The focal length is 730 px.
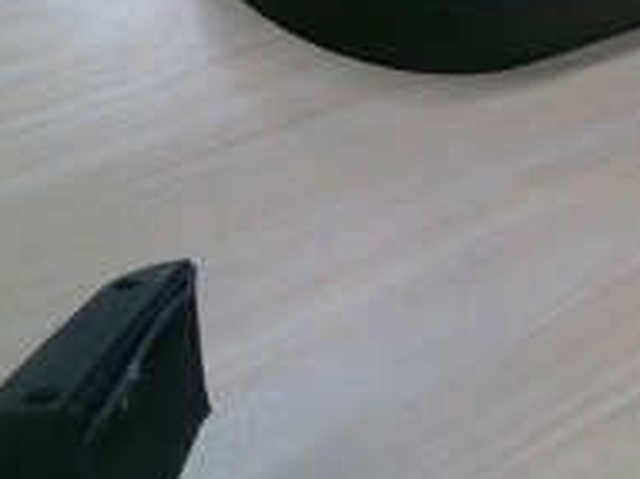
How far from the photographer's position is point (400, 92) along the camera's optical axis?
8.48 inches

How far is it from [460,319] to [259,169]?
6.5cm

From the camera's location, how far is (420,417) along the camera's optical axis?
15.8 cm

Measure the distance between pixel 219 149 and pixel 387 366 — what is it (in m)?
0.073

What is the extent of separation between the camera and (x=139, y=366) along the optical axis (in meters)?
0.080

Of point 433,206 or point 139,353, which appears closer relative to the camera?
point 139,353

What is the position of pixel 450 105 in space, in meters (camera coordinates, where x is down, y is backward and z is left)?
(-0.040, -0.215, -0.039)

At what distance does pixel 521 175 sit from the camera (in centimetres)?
20.4

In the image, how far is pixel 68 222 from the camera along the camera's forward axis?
17.5 cm

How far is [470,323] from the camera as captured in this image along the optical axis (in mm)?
174

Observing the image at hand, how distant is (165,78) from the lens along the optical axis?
204mm

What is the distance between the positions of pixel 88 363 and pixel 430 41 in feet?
0.536

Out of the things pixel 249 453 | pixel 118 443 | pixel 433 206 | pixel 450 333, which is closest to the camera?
pixel 118 443

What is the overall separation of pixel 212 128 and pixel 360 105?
0.141 ft

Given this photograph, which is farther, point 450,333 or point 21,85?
point 21,85

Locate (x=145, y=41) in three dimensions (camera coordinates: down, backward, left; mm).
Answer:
(-56, -211, 49)

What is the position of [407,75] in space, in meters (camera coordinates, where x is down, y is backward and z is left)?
(-0.050, -0.220, -0.027)

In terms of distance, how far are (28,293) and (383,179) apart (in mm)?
91

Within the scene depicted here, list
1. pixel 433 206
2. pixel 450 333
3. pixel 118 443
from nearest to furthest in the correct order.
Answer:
pixel 118 443
pixel 450 333
pixel 433 206

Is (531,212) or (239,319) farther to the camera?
(531,212)

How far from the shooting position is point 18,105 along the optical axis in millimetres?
192

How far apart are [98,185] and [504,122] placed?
0.379ft

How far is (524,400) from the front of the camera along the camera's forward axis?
16.4cm
